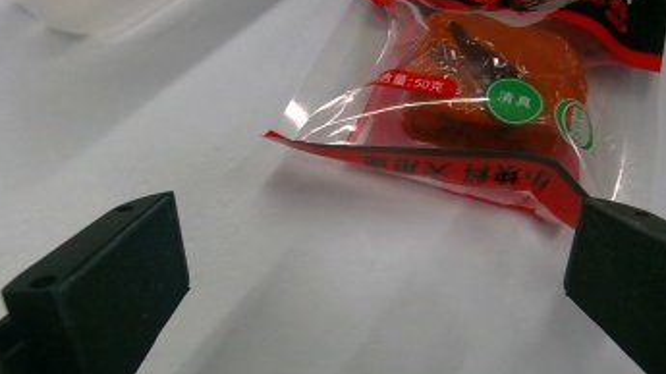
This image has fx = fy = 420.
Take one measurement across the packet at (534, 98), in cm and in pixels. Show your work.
Actual size ≈ 13.2 cm
Opposite edges: (310, 76), (655, 111)
Size in the image = √((655 - 310)² + (111 - 76)²) = 347 px
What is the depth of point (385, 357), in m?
0.118
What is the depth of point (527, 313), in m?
0.124
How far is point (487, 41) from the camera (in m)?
0.139
